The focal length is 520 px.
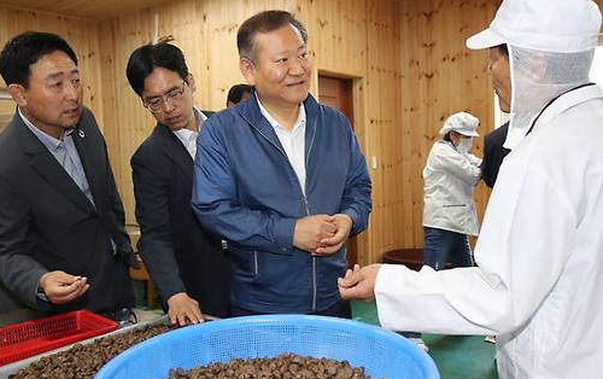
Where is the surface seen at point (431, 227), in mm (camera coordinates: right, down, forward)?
(1048, 307, 4214)

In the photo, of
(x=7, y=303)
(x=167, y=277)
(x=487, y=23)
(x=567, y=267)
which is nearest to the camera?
(x=567, y=267)

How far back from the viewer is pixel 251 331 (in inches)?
43.8

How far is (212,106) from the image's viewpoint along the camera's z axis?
5.49 metres

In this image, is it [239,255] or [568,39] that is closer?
[568,39]

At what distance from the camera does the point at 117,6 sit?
5.99 metres

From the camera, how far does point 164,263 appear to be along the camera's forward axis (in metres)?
1.70

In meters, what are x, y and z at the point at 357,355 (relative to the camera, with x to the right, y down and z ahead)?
(0.11, 0.34, 1.06)

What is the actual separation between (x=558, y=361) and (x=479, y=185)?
15.8ft

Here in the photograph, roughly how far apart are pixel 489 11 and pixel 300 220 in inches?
193

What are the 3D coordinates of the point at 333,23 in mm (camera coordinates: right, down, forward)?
(318, -1655, 5211)

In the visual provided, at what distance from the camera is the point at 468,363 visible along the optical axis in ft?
11.1

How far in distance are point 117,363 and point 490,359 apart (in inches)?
122

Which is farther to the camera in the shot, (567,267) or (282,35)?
(282,35)

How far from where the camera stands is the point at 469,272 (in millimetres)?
1123

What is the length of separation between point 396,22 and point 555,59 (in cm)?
532

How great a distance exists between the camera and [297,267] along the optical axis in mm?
1640

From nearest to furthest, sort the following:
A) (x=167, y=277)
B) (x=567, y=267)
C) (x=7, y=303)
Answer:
(x=567, y=267)
(x=167, y=277)
(x=7, y=303)

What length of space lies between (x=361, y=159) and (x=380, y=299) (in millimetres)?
792

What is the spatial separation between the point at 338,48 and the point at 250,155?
3868 mm

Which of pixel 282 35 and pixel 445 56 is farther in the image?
pixel 445 56

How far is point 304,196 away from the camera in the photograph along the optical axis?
5.45ft

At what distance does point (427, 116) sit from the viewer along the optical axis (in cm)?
611
